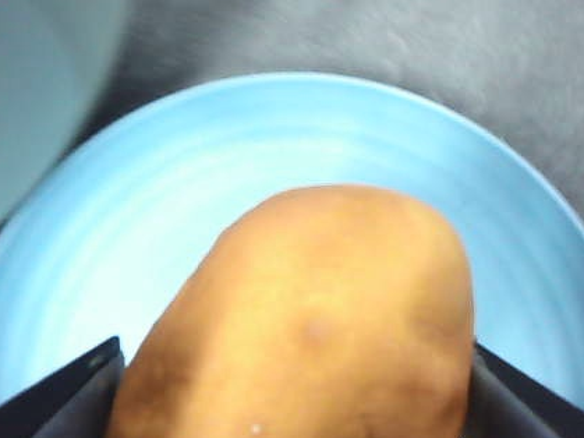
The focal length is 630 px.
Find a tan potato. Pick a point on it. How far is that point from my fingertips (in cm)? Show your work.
Where the fingertips would meet: pixel (286, 353), depth ≈ 13.4 cm
Tan potato: pixel (296, 381), depth ≈ 8.9 cm
Ahead = object depth - fingertip depth = 8.9 - 13.4 = -4.5 cm
Right of the fingertips ≈ 0.1 cm
Down from the fingertips ≈ -0.5 cm
Total distance = √(ahead² + right² + down²) = √((-4.5)² + 0.1² + (-0.5)²) = 4.5 cm
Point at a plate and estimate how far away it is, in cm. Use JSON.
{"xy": [98, 251], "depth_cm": 20.9}
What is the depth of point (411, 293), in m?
0.102
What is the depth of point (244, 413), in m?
0.087
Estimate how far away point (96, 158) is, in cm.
20.1
